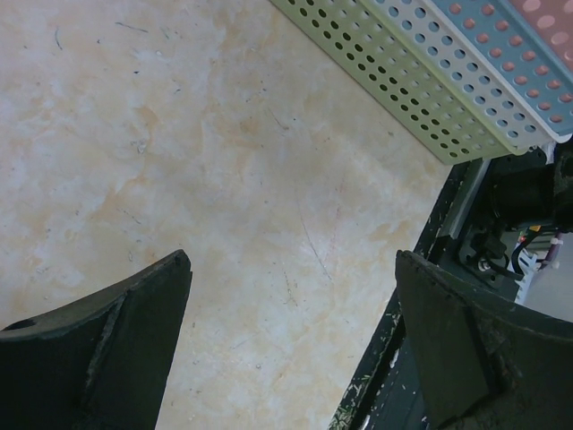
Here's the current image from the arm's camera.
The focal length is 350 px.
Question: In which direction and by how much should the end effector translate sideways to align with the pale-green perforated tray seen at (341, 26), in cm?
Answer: Right: 4.1 cm

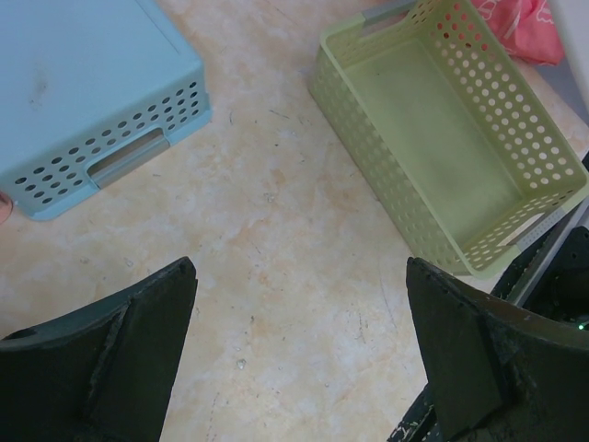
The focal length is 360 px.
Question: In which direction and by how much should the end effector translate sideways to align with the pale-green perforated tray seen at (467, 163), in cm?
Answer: Right: 21.6 cm

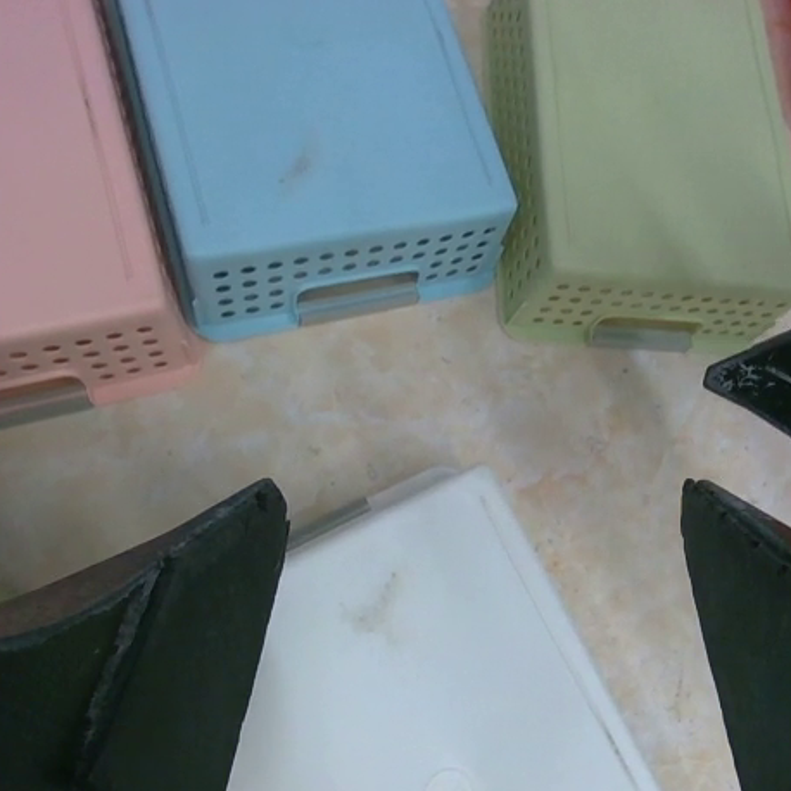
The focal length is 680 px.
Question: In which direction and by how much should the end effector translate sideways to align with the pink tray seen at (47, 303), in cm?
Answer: Left: 21.2 cm

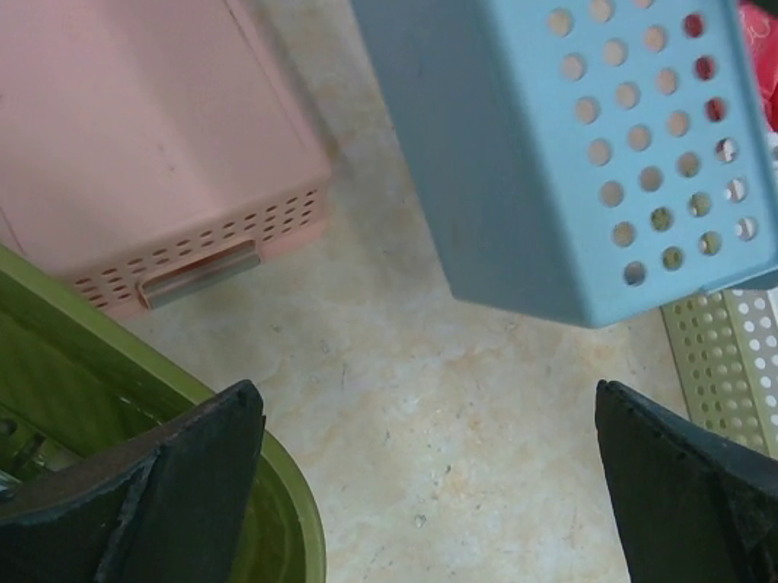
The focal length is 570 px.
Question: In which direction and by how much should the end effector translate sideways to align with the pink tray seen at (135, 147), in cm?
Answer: Left: 17.1 cm

